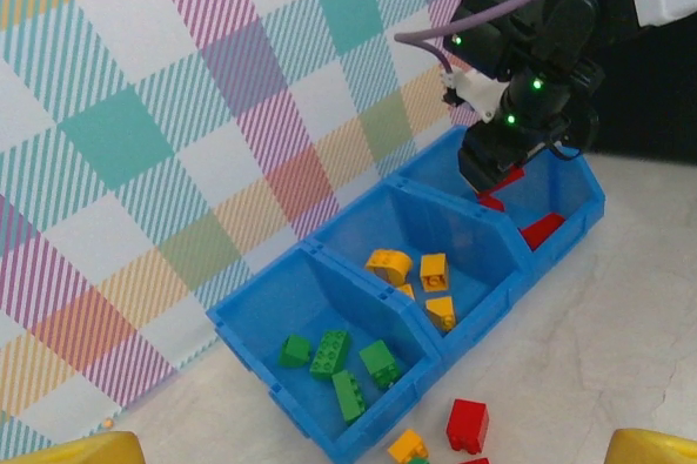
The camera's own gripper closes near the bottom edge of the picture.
| end effector to the yellow brick at (408, 448) axial | 263 millimeters |
| TCP lateral offset to the yellow brick at (408, 448) | right by 38 millimeters |
